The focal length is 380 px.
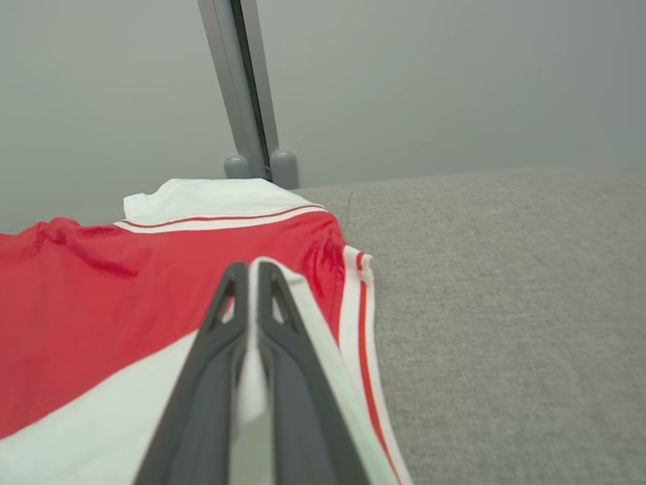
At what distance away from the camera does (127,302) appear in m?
0.208

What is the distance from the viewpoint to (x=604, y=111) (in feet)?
1.790

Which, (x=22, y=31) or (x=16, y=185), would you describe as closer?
(x=22, y=31)

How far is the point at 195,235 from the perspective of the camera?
25.0cm

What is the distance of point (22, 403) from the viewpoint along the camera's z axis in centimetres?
16.2

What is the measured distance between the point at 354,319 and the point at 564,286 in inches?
4.17

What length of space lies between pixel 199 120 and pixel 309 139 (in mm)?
161

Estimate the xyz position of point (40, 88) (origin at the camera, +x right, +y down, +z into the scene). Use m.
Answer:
(-0.392, -0.218, 0.477)

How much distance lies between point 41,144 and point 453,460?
66.5cm

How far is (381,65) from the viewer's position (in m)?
0.495

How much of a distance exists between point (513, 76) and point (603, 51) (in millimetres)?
98

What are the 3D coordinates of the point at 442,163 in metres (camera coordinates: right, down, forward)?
(0.171, -0.116, 0.595)

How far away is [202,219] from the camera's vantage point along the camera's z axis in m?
0.265

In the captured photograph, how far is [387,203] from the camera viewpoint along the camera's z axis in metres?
0.279

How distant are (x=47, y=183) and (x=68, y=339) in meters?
0.534

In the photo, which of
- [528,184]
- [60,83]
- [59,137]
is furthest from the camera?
[59,137]

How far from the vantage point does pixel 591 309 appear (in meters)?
0.197

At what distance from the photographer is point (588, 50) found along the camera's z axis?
1.613 ft

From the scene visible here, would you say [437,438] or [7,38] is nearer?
[437,438]

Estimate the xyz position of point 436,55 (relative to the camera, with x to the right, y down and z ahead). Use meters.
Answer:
(0.135, -0.225, 0.489)

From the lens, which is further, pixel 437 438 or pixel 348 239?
pixel 348 239

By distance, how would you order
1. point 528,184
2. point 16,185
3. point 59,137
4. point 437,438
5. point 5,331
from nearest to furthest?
point 437,438, point 5,331, point 528,184, point 59,137, point 16,185

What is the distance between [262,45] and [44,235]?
13.64 inches
